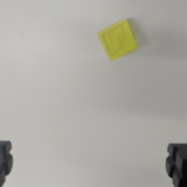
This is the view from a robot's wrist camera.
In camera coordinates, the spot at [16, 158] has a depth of 18.9 inches.
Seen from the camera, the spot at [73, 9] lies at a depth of 15.1 inches.
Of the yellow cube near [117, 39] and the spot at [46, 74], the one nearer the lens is the yellow cube near [117, 39].
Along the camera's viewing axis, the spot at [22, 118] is 17.7 inches out.
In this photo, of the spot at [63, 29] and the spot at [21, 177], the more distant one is the spot at [21, 177].
